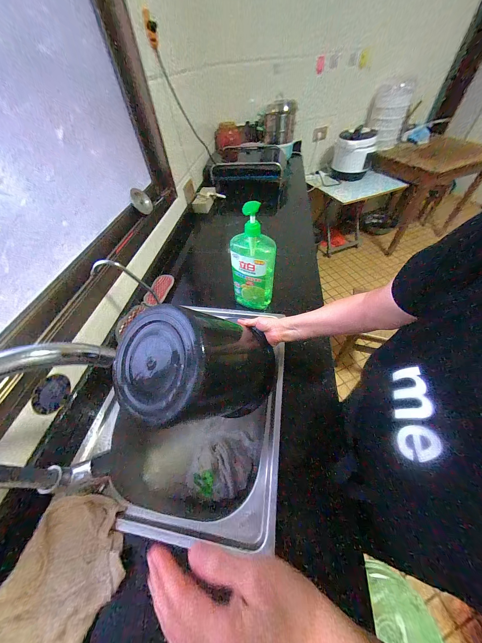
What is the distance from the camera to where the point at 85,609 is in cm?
29.4

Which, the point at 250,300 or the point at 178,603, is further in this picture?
the point at 250,300

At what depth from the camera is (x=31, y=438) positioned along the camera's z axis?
38.6 cm

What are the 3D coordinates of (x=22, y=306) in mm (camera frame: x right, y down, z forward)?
(-428, -29, 415)

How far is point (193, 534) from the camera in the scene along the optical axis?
13.64 inches

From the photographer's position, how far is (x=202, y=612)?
154 millimetres

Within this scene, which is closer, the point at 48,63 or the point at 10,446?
the point at 10,446

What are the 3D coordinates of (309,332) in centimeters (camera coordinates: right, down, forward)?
(14.3, 2.3, 44.3)

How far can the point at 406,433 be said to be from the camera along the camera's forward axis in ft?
0.665

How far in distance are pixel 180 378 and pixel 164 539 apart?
0.838ft

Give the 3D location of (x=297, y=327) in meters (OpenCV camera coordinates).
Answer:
(0.121, 0.013, 0.453)

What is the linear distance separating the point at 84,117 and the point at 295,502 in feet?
3.281

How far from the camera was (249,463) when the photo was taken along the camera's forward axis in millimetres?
511

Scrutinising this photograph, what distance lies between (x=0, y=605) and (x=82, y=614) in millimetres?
123

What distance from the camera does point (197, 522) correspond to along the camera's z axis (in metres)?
0.358

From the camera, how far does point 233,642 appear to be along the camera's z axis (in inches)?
5.71

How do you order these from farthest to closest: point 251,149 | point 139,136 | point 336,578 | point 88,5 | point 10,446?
point 251,149 → point 139,136 → point 88,5 → point 10,446 → point 336,578

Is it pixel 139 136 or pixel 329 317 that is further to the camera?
pixel 139 136

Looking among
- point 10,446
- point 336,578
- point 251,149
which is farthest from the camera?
point 251,149

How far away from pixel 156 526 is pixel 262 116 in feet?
5.833

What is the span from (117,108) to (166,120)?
0.252m

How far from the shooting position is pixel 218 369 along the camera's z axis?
0.488 metres

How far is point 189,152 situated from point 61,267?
888mm
